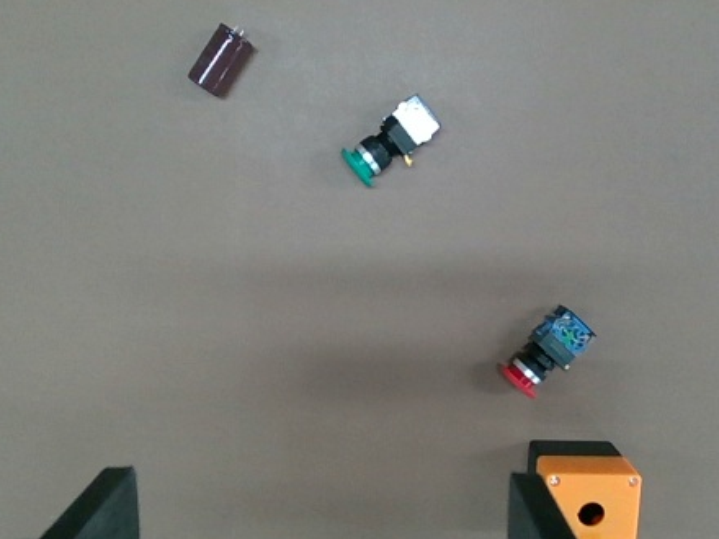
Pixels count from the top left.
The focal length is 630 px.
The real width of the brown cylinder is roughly 31 mm.
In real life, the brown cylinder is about 53 mm long.
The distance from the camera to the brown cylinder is 501 mm.
